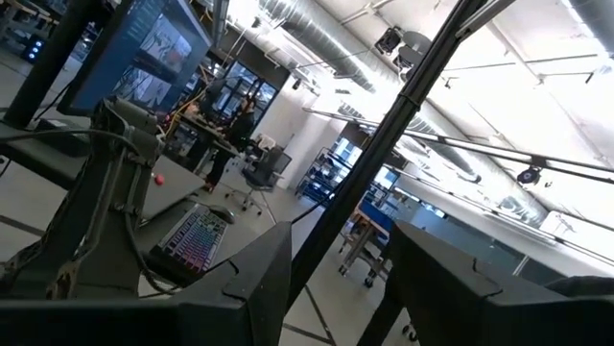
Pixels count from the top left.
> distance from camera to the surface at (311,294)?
About 346.8 cm.
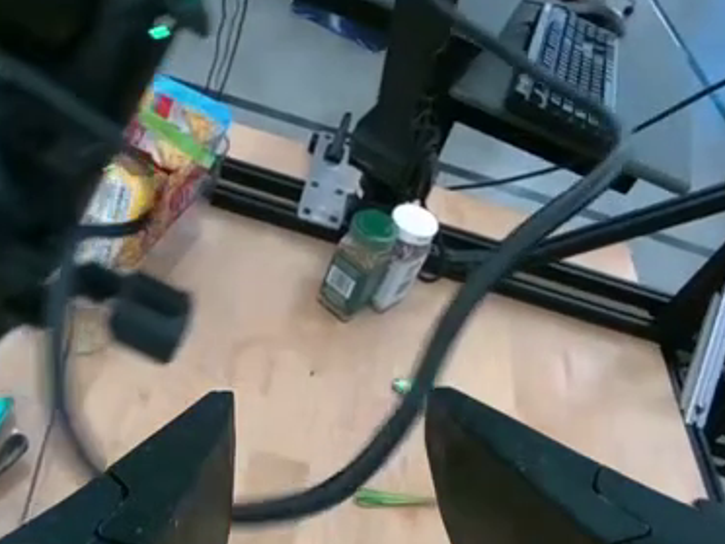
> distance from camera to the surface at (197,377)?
About 52.9 cm.
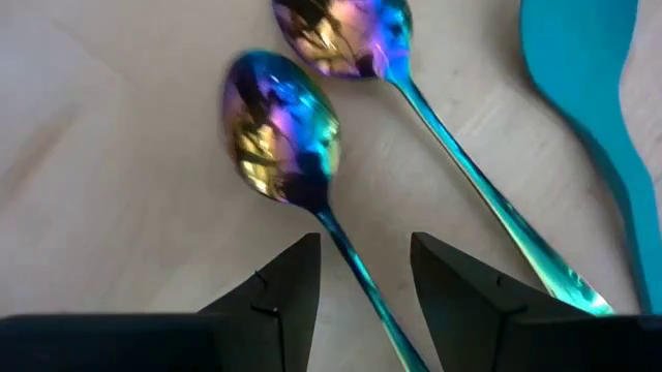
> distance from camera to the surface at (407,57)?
About 10.0 cm.
